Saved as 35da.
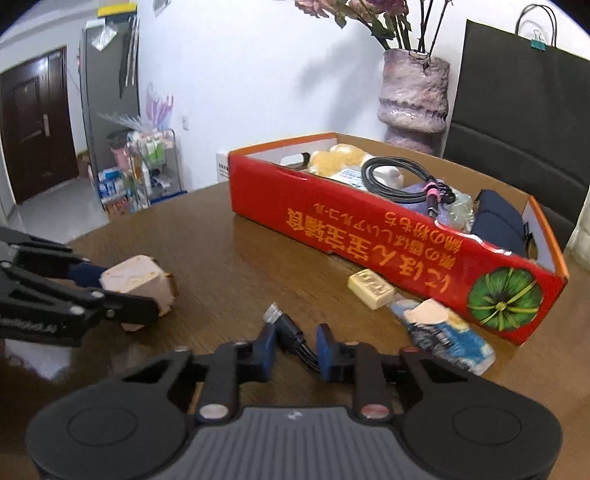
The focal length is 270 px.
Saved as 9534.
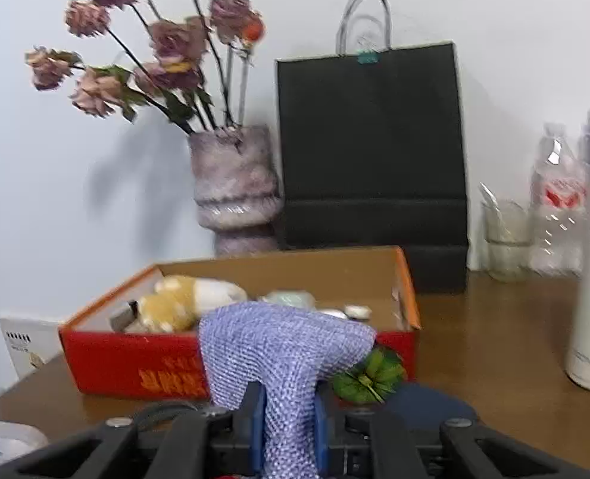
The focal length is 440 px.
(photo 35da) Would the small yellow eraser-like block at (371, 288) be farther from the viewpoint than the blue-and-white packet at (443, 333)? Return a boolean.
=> true
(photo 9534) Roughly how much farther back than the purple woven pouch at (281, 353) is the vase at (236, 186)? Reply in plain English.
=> Just about 18.8 in.
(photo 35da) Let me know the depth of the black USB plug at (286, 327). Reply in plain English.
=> It's roughly 6.3 in from the lens.
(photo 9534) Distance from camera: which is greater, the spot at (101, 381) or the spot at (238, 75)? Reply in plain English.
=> I'd go with the spot at (238, 75).
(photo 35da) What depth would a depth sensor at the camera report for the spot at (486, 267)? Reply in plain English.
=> It's roughly 6.0 in from the lens.
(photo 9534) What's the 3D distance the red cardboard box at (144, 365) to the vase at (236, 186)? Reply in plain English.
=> I get 12.6 in.
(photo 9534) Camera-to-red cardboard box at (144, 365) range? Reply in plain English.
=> 14.1 in.
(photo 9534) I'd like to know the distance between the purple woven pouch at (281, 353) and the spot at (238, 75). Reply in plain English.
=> Roughly 23.0 in in a straight line.
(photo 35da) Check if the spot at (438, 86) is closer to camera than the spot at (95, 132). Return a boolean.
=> true
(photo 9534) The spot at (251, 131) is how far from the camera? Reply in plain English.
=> 24.1 in from the camera.
